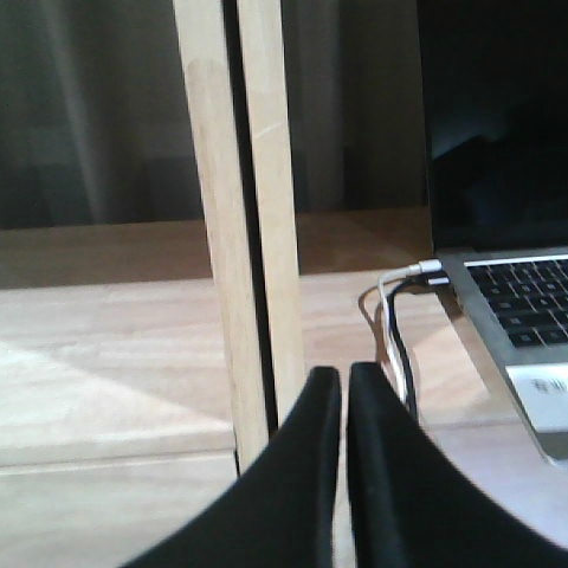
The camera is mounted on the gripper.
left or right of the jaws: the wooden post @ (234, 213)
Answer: Left, no doubt.
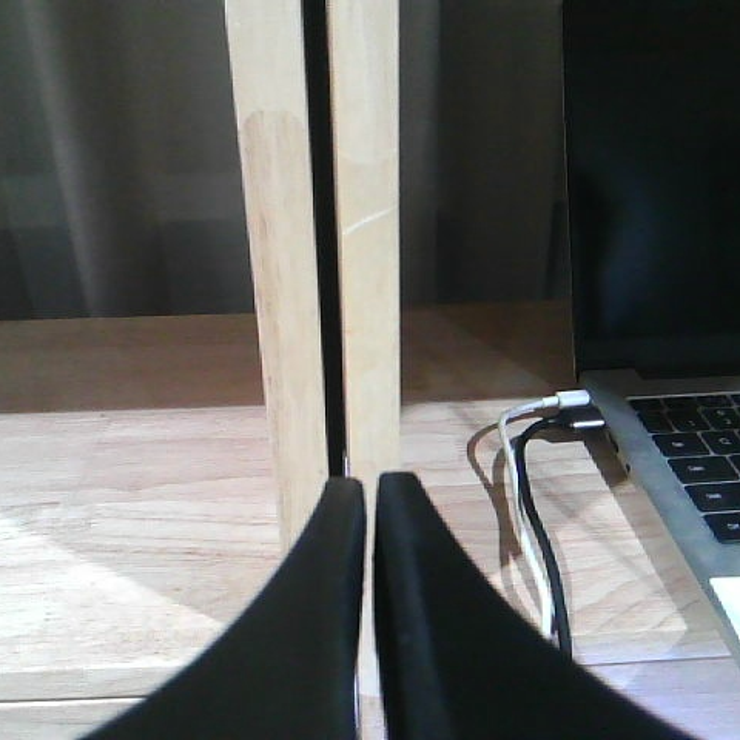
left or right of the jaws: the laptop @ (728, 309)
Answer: Right, no doubt.
